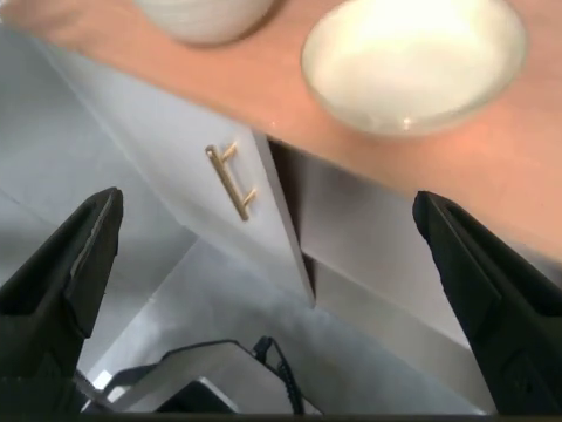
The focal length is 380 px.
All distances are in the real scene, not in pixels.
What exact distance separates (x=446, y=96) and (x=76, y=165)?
63.8 centimetres

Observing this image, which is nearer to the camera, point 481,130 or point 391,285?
point 481,130

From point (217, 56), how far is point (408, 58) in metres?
0.179

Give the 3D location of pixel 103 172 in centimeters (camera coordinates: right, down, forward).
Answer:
(-35.6, -7.7, 74.1)

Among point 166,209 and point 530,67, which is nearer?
point 530,67

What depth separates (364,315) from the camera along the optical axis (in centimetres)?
84.3

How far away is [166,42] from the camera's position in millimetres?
406

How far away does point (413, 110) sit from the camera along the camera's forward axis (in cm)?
29.9

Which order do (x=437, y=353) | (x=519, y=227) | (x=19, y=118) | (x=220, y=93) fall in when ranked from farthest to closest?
(x=437, y=353)
(x=19, y=118)
(x=220, y=93)
(x=519, y=227)

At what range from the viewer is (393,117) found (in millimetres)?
296

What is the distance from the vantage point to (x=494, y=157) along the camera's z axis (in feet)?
0.871

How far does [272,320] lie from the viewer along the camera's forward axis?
1003 millimetres

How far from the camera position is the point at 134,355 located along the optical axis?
102.9 cm

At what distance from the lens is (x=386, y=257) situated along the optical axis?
618 millimetres

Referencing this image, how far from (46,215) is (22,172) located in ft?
0.335

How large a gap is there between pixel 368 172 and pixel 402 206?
371 millimetres

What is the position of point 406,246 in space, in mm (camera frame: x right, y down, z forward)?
(194, 55, 616)

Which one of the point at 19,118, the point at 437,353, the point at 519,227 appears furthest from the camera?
the point at 437,353

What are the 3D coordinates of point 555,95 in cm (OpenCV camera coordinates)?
(19.1, -8.1, 28.6)

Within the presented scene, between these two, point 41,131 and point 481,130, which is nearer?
point 481,130

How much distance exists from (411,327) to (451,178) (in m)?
0.628

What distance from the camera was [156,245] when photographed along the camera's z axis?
97.2 cm

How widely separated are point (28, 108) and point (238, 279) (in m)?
0.678
